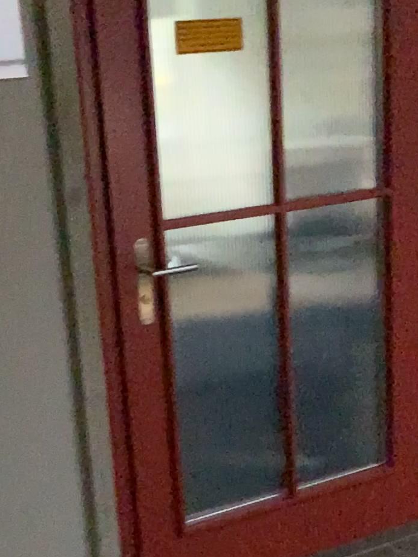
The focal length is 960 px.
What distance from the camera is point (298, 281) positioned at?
13.1 feet

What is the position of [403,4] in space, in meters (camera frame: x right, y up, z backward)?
(0.56, 0.79, -2.90)

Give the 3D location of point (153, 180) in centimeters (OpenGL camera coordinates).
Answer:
(-15, 26, -256)

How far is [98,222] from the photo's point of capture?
2394 millimetres

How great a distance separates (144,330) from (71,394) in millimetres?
281

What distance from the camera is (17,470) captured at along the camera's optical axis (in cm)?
237

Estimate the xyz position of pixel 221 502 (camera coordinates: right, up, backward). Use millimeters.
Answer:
(38, -673, -2850)

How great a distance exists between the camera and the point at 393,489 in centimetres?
312

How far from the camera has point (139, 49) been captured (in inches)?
96.5

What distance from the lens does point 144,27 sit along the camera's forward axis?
2.48 meters

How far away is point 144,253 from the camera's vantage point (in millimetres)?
2564

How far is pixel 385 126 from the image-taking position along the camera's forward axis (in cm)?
299

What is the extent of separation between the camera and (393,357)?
120 inches
